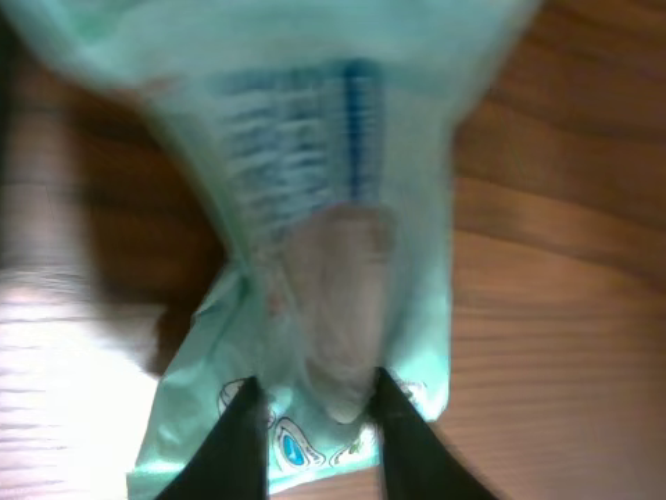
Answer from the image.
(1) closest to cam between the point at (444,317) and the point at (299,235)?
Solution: The point at (299,235)
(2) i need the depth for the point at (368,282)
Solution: ~10.3 cm
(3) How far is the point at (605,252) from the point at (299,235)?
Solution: ~9.9 cm
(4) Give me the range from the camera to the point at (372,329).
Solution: ~10.2 cm
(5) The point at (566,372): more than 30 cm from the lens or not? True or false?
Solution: False
